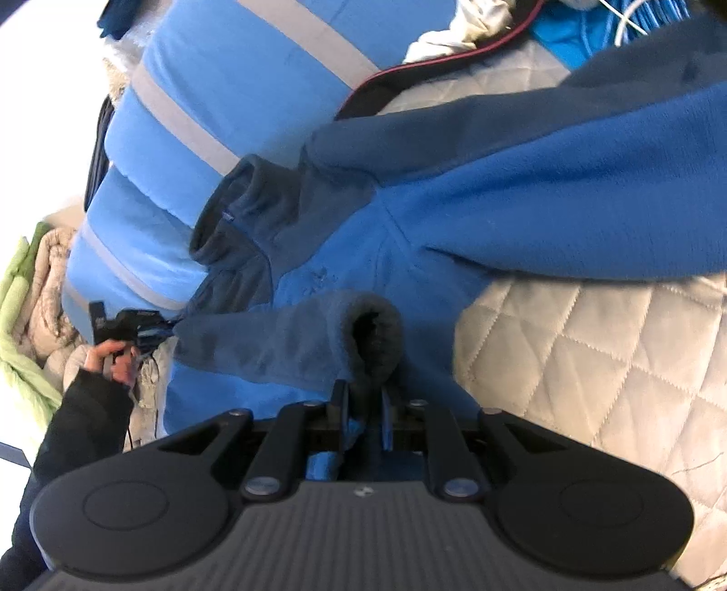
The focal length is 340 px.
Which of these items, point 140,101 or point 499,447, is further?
point 140,101

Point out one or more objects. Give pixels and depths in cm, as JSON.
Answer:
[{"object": "striped blue pillows", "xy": [218, 82], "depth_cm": 33.3}, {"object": "quilted bed", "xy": [591, 364], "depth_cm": 14.8}, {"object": "blue fleece jacket", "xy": [455, 205], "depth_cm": 21.7}]

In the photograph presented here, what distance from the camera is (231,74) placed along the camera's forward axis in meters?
0.325

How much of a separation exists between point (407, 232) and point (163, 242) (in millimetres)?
518

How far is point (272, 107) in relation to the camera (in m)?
0.361

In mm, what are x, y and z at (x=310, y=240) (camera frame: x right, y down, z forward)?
(-56, -74, 358)

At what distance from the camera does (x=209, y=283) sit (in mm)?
544

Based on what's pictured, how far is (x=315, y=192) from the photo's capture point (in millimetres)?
367

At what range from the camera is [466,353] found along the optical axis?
0.688 ft

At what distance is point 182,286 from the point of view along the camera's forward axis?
2.058 ft

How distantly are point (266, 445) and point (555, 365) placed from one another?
0.159 meters

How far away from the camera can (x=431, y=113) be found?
0.679ft

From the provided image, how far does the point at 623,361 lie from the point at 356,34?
392 mm

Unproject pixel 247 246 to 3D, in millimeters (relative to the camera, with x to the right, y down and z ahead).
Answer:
(-158, -86, 440)

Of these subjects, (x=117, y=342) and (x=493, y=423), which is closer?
(x=493, y=423)

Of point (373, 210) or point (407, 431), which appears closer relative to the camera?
point (407, 431)

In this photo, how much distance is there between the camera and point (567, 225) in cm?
15.1

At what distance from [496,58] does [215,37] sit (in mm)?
331
